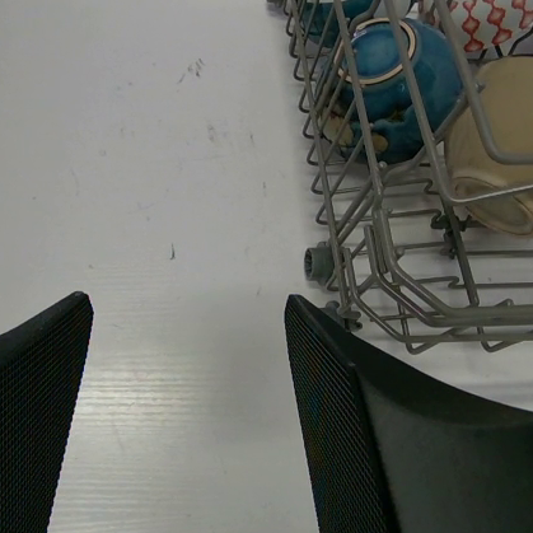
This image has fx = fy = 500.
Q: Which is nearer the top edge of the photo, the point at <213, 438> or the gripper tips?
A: The gripper tips
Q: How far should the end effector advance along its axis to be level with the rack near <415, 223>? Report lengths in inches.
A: 8.6 in
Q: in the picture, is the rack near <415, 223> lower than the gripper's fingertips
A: No
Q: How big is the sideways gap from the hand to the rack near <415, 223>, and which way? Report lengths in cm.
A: Right: 19.0 cm
